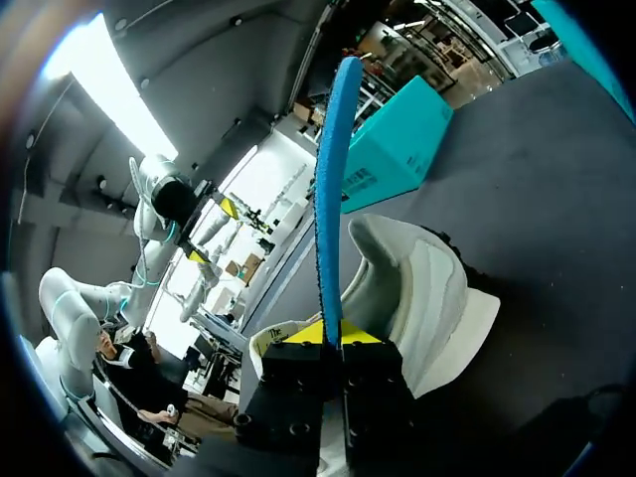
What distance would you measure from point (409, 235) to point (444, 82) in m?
5.682

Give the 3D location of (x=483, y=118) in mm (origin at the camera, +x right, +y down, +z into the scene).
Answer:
(284, -239, 265)

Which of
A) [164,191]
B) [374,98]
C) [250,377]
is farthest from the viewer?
[374,98]

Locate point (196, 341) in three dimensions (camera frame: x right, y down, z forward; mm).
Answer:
(-1409, 993, 1631)

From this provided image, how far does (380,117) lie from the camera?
31.2cm

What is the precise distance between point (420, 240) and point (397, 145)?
27.0cm

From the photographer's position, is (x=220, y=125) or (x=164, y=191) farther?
(x=220, y=125)

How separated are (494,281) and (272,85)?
199.67 inches

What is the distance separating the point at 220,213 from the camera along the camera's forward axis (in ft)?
4.762

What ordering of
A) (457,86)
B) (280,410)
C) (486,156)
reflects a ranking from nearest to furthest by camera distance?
1. (280,410)
2. (486,156)
3. (457,86)

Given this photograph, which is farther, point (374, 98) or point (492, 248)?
point (374, 98)

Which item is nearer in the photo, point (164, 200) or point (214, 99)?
point (164, 200)

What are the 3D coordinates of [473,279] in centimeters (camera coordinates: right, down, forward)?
(12.5, 3.2, 15.5)

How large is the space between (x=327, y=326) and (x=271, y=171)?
511.1 cm

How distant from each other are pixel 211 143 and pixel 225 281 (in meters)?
3.172

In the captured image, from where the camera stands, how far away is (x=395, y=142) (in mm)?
321

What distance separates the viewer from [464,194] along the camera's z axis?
227mm

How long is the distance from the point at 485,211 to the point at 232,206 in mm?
353

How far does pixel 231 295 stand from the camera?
4.069 m

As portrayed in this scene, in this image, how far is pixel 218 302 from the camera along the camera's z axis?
13.043ft

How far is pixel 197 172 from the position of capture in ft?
12.869

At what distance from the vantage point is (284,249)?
5.050 feet

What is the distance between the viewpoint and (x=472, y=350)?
0.110 meters
